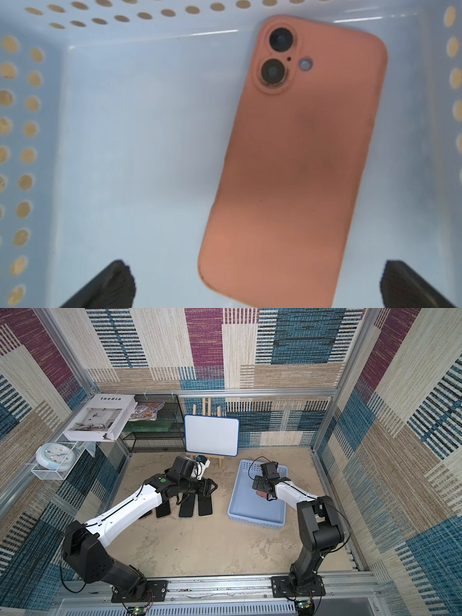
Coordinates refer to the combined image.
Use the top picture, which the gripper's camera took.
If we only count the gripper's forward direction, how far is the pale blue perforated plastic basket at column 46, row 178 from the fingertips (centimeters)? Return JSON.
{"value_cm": 7.4}
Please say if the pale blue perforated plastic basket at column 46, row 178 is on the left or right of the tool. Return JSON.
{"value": "left"}
